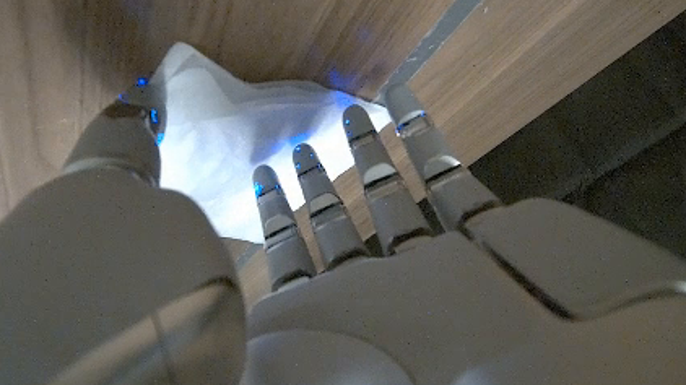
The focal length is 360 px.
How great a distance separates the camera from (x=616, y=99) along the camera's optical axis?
14.09 inches

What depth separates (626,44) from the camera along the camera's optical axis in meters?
0.300

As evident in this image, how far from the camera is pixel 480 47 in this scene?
20.9 cm

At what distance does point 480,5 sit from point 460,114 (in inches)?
4.27

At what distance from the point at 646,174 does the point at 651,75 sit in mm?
79

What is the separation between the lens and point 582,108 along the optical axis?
37.8 cm

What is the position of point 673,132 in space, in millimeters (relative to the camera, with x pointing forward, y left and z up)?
(336, -274, 47)

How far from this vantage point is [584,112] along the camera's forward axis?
1.241ft

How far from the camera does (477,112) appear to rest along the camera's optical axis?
290 mm

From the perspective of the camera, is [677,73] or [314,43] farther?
[677,73]

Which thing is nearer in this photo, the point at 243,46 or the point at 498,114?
the point at 243,46

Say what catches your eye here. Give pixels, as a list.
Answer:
- napkin [233, 145]

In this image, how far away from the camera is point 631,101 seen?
1.153 ft

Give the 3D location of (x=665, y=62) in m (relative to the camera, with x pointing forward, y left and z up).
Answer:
(0.333, -0.267, 0.101)

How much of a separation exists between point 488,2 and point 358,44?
6.8cm

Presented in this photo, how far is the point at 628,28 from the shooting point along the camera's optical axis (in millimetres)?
276

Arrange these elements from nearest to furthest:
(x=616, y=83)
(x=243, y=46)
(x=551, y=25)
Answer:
(x=243, y=46), (x=551, y=25), (x=616, y=83)
